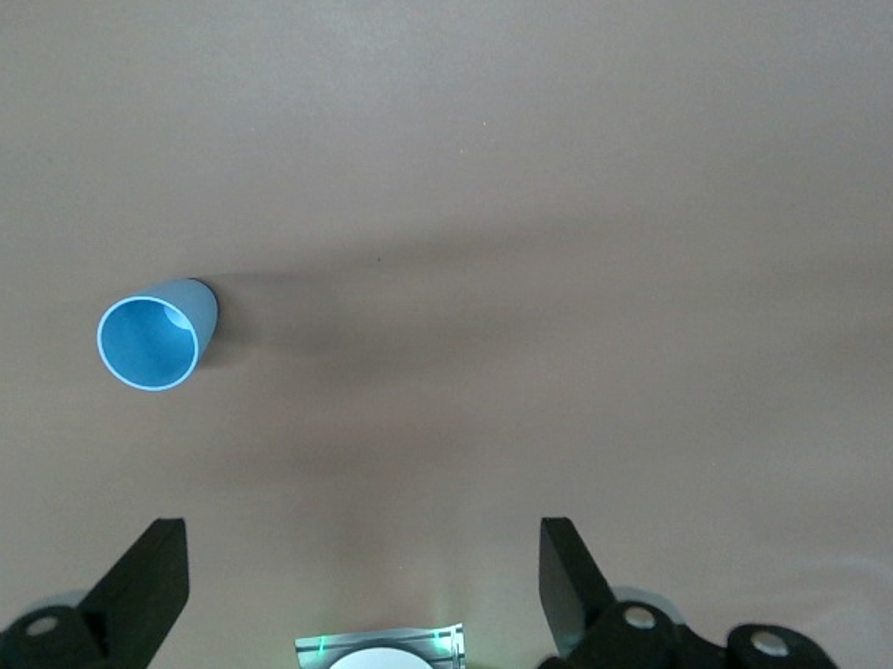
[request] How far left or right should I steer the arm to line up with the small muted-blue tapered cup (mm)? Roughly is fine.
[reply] left 214 mm
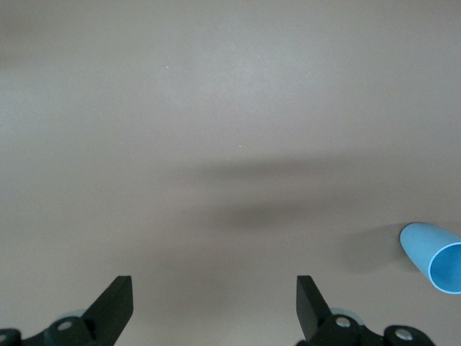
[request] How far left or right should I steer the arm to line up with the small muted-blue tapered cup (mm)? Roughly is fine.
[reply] right 298 mm
